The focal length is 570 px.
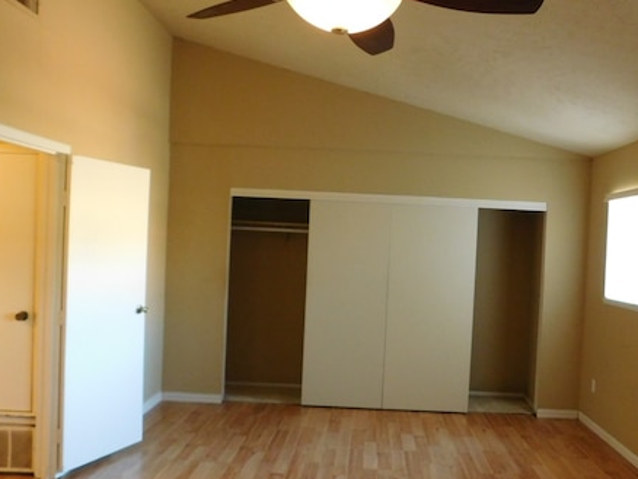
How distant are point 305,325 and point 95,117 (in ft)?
8.14

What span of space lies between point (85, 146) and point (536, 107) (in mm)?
3196

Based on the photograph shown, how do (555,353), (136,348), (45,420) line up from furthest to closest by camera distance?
1. (555,353)
2. (136,348)
3. (45,420)

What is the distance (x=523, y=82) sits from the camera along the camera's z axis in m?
3.74

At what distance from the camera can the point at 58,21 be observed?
3630 mm

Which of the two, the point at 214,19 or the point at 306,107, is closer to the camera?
the point at 214,19

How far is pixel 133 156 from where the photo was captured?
186 inches

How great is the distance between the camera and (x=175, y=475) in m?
3.74

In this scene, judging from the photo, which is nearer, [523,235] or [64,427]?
[64,427]

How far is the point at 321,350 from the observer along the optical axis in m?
5.29

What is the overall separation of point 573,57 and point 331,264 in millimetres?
2824

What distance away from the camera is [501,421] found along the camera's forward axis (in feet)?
16.3

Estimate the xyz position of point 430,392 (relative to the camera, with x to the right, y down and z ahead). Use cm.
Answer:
(104, 143, 518)

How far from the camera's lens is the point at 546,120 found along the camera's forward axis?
4378 millimetres

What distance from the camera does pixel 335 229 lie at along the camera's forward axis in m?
5.30

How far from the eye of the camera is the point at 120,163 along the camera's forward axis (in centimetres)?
435

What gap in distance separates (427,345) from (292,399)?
4.69 feet

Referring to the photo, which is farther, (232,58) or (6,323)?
(232,58)

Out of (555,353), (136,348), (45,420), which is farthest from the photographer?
(555,353)

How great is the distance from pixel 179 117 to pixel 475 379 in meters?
3.89

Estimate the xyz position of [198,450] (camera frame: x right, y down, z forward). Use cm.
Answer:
(-86, 153, 418)

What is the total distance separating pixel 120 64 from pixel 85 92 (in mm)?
585

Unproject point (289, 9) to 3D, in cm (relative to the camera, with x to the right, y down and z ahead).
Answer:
(-19, -154, 389)
